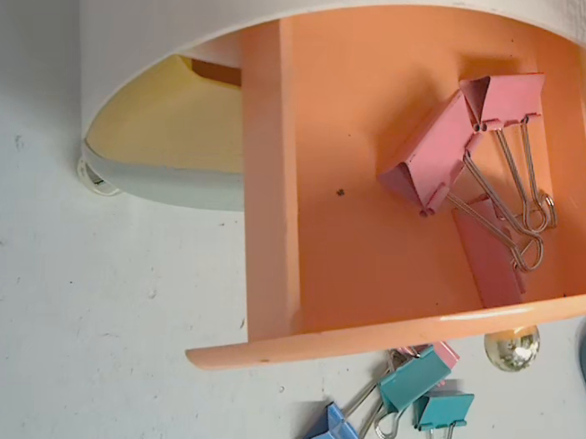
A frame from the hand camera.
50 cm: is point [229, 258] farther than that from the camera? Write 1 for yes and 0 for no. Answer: 0
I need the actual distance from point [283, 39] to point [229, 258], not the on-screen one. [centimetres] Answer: 22.3 cm
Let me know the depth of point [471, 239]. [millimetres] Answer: 258 mm
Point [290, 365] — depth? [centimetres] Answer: 40.3 cm
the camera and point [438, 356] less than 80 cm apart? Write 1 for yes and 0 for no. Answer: 1
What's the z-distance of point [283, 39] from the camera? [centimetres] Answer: 18.7 cm
